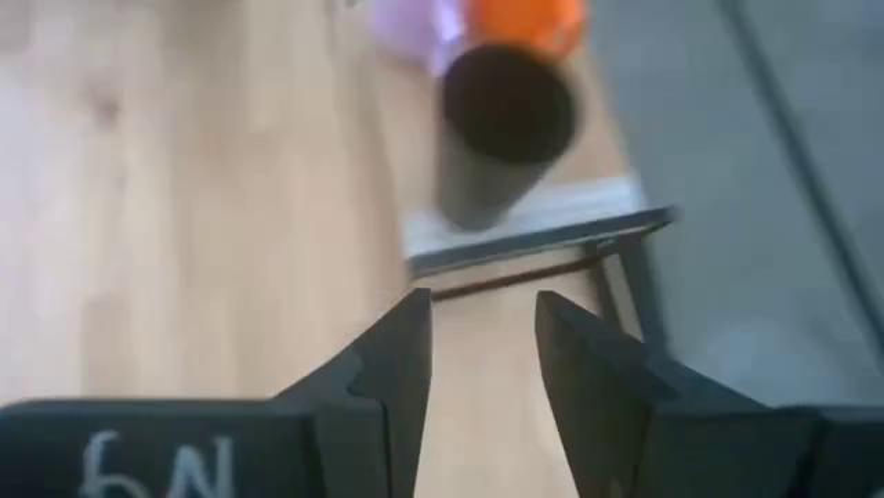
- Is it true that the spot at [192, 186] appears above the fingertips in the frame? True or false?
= true
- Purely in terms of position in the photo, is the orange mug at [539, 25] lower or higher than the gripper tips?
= higher
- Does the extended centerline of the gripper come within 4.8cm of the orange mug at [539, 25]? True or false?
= false
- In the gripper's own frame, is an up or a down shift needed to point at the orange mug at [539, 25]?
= up
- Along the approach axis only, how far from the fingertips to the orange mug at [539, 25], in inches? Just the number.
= 11.4
